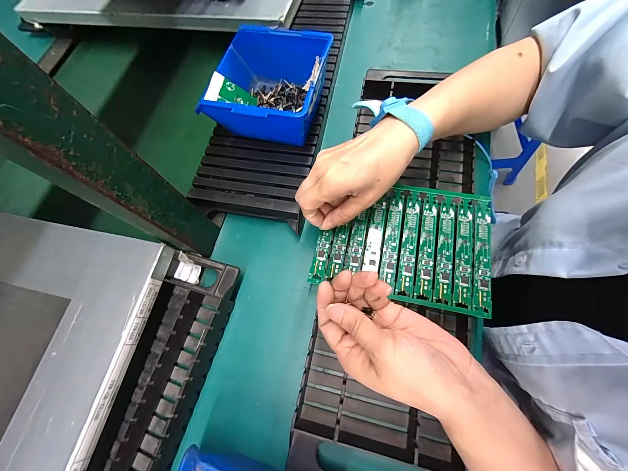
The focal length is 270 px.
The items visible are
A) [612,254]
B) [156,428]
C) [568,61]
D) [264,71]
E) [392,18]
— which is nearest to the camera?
[612,254]

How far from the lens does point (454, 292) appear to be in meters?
0.24

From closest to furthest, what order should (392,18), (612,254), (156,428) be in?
1. (612,254)
2. (156,428)
3. (392,18)

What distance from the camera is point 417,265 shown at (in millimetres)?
254

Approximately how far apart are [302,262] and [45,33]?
0.69 meters

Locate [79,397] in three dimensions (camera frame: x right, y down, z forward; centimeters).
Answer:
(-20.1, 13.9, 23.0)

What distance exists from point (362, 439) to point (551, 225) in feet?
0.80

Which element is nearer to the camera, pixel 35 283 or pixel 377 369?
pixel 377 369

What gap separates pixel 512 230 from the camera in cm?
39.5

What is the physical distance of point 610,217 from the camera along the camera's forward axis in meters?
0.18

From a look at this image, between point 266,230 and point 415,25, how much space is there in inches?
15.77

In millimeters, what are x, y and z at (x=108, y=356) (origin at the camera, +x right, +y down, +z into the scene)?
(-183, 108, 238)

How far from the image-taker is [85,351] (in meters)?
0.24

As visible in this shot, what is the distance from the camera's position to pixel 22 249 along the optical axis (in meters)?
0.29

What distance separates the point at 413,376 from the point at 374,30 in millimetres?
482

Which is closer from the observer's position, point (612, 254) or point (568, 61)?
point (612, 254)

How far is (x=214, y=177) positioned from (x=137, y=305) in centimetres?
15.6

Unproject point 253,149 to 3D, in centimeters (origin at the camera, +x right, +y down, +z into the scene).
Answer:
(-7.4, -10.4, 32.5)

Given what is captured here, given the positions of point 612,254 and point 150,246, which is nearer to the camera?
point 612,254

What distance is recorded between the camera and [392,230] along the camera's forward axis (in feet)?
0.88

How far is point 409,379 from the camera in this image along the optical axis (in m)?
0.17

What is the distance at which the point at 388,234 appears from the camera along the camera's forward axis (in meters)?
0.27

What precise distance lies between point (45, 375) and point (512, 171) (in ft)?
4.54
